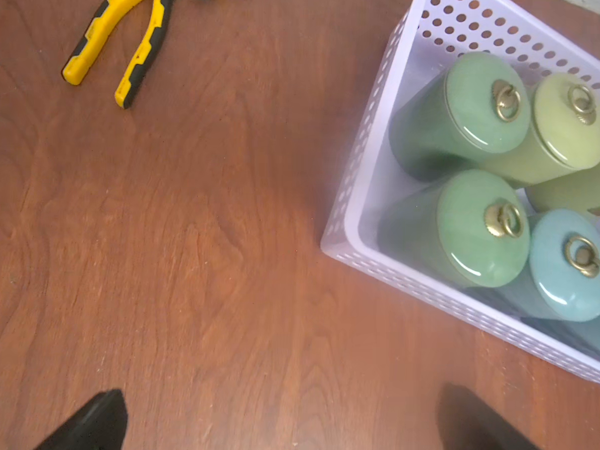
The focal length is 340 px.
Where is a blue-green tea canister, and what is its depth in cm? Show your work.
Location: (562, 288)
Edges: (544, 318), (586, 220)
Apparent span = √((586 - 544)² + (318 - 220)²) = 107 px
Real span ≈ 8.1 cm
Depth = focal length · real span / apparent span = 340 · 8.1 / 107 = 25.7 cm
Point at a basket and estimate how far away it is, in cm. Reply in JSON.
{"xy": [458, 19], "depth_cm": 32.7}
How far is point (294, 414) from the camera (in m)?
0.269
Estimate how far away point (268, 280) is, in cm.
28.4
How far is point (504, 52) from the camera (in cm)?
32.5
